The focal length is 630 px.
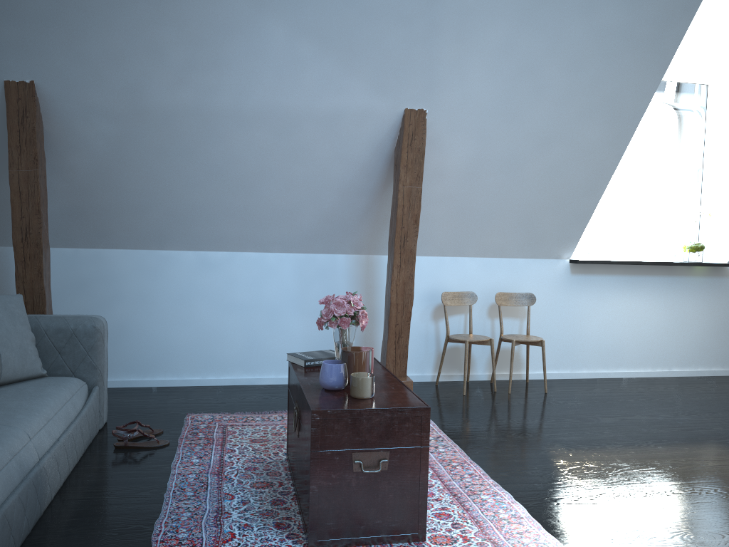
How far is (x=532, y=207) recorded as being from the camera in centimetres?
454

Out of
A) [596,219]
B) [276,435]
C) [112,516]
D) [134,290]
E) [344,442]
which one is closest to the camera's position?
[344,442]

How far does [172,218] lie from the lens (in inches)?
164

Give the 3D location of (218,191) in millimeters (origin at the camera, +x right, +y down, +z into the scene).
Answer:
(-940, -531, 4075)

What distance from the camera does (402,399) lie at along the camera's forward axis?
232 centimetres

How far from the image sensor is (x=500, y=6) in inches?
137

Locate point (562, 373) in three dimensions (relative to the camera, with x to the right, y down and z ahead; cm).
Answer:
(158, 80, 502)

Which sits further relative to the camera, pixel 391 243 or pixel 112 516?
pixel 391 243

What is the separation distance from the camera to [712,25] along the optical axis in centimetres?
429

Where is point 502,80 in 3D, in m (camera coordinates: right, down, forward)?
(0.83, -1.16, 3.79)

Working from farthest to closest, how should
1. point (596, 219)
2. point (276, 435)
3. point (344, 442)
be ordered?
point (596, 219) → point (276, 435) → point (344, 442)

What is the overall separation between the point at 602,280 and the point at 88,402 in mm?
3837

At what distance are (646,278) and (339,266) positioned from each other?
8.30ft

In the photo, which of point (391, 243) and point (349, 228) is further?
point (349, 228)

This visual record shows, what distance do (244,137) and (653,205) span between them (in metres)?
19.0

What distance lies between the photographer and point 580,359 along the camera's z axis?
5.06 metres

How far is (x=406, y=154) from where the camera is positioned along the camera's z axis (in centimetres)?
390

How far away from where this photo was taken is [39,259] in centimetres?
361

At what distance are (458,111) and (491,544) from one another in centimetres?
257

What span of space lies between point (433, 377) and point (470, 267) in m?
0.89

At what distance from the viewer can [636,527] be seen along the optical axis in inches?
95.4

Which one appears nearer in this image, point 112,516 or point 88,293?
point 112,516

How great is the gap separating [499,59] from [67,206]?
9.23 feet
